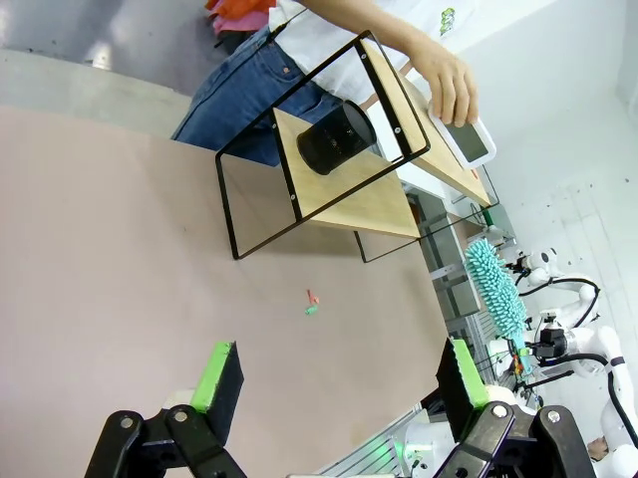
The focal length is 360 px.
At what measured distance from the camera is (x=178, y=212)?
56.2cm

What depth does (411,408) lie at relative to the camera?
0.865 meters

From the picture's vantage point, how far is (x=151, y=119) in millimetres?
1598

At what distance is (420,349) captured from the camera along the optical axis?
1.003 metres

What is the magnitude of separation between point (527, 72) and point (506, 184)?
52.36 inches

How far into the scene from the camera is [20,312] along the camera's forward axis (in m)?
0.308

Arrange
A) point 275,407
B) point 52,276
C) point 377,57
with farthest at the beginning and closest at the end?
point 275,407
point 377,57
point 52,276

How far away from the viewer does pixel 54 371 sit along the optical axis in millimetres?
317

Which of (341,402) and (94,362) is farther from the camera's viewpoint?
(341,402)

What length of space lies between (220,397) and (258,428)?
17.97 inches

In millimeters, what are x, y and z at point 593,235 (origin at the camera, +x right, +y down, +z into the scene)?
(2736, -229, 2965)

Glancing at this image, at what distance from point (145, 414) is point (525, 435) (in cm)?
44.0

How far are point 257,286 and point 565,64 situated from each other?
3580 millimetres

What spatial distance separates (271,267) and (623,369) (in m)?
0.962

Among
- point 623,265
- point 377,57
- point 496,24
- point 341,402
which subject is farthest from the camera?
point 623,265

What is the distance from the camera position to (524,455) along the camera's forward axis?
0.086 meters

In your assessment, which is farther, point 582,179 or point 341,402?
point 582,179

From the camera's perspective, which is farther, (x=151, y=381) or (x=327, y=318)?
(x=327, y=318)

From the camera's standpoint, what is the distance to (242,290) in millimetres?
606

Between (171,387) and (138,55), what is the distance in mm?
2042

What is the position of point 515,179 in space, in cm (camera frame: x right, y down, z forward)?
(208.3, -85.9, 351.6)

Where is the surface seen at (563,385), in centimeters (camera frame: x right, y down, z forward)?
(232.9, 125.7, 283.4)

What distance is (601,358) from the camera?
0.777m
